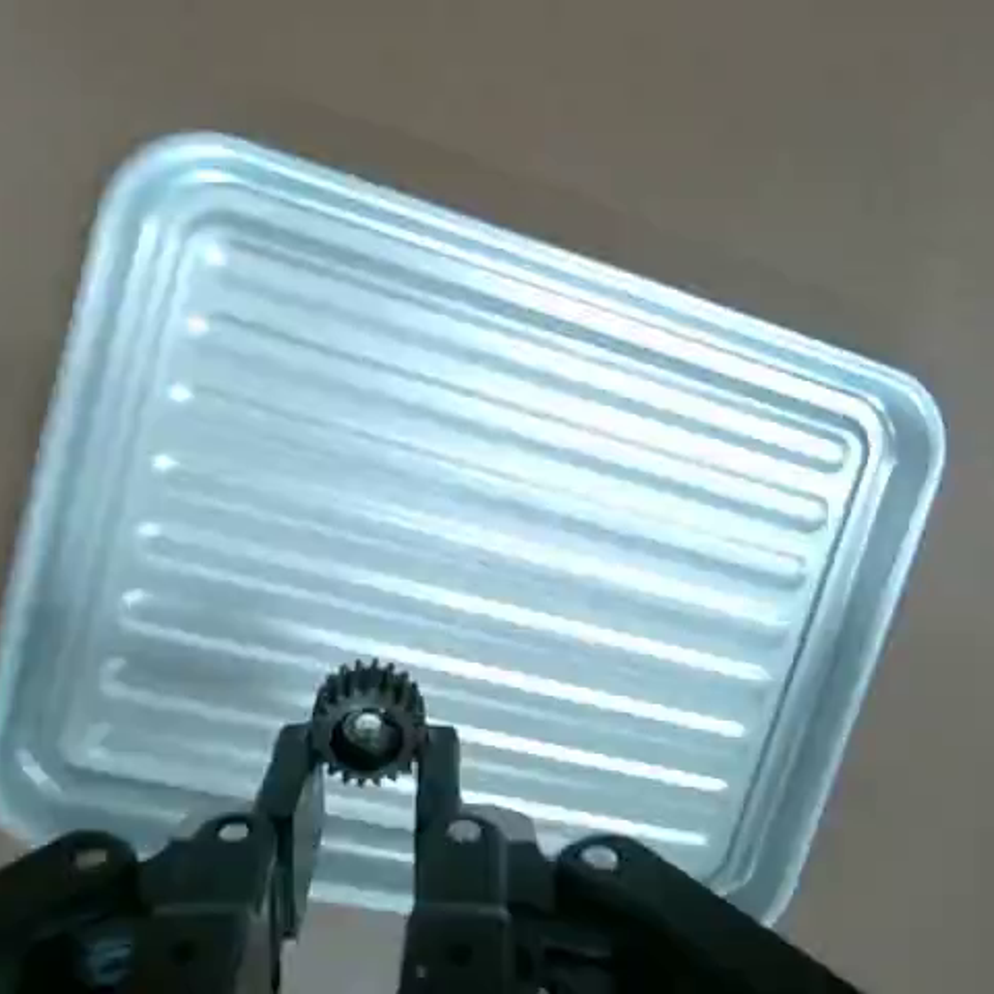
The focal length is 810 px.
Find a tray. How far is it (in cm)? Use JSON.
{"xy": [475, 498], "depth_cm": 23.2}
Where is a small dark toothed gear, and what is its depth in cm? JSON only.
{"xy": [365, 729], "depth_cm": 14.6}
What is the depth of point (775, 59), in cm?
23.3
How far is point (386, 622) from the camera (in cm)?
23.3
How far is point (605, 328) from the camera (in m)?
0.23
